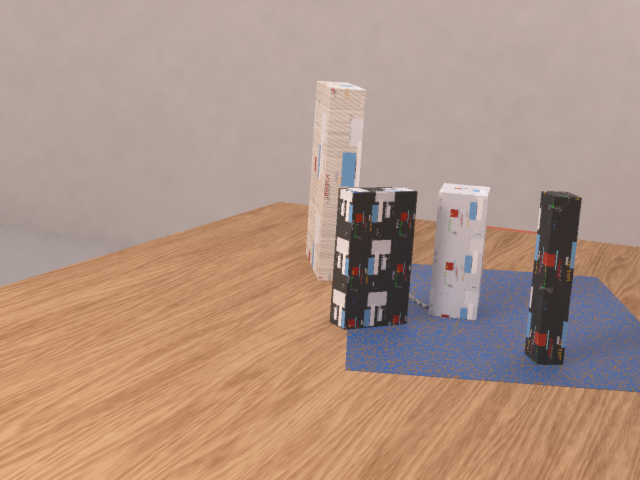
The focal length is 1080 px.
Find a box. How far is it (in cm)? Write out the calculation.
Pixel: (458, 251)
Opposite edges: (452, 317), (464, 185)
Span in the image = sqrt((464 - 452)**2 + (317 - 185)**2) = 133 px
Actual span ~ 18.1 cm
Distance = focal length * actual span / span in the image = 1080 * 18.1 / 133 = 147.0 cm
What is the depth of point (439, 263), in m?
1.45
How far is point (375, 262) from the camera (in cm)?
137.3
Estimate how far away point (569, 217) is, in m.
1.24
